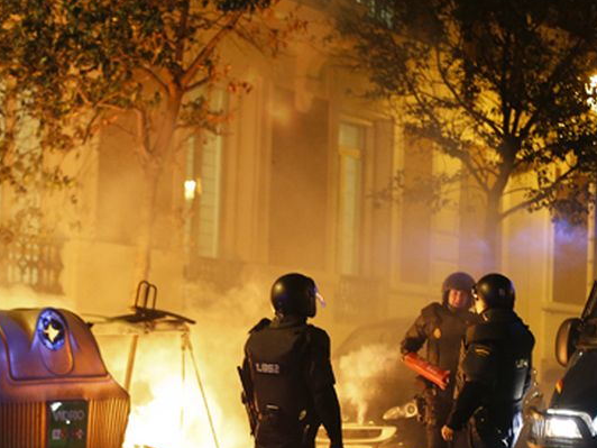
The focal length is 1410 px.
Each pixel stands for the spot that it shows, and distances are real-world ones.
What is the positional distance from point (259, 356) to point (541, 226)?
20086 mm

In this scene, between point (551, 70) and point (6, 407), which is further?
point (551, 70)

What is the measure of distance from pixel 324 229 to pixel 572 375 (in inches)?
457

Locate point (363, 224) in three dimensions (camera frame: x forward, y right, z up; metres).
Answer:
(22.01, 1.00, 0.00)

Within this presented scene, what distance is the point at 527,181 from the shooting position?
2474cm

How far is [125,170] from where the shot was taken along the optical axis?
16.9 metres

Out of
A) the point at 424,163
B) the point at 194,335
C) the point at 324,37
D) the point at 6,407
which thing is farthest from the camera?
the point at 424,163

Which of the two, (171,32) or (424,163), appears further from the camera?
(424,163)

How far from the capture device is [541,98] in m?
17.0

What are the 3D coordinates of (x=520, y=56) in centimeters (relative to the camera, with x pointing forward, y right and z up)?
(1710, 265, 200)

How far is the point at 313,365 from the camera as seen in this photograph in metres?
7.74

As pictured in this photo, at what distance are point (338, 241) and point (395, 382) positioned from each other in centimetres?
884

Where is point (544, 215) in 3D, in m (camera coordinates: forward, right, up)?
(26.91, 4.64, 0.17)

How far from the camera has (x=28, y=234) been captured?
15.2 metres

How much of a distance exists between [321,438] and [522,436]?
6.93 ft

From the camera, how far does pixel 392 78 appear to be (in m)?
18.0

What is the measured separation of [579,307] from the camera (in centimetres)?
2905

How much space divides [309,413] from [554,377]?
1430 centimetres

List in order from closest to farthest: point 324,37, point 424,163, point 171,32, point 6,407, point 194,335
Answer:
point 6,407, point 171,32, point 194,335, point 324,37, point 424,163

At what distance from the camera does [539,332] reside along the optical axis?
89.3 ft

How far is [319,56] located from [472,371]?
1213 centimetres

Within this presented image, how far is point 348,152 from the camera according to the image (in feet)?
71.7

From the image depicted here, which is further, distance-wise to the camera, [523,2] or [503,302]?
[523,2]
